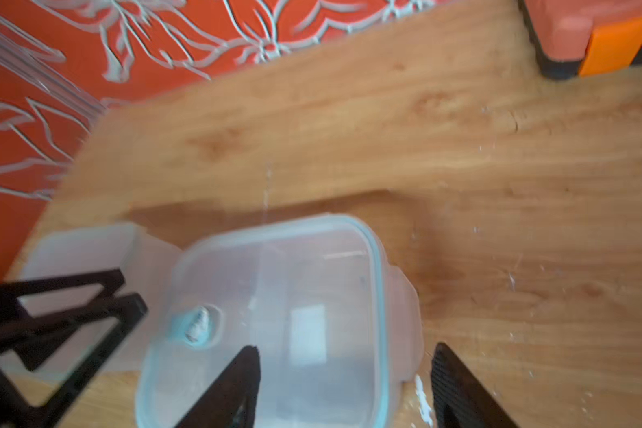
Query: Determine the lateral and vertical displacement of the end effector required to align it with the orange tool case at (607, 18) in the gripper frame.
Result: Right by 19.6 cm and up by 11.3 cm.
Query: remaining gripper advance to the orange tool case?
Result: Approximately 18.1 cm.
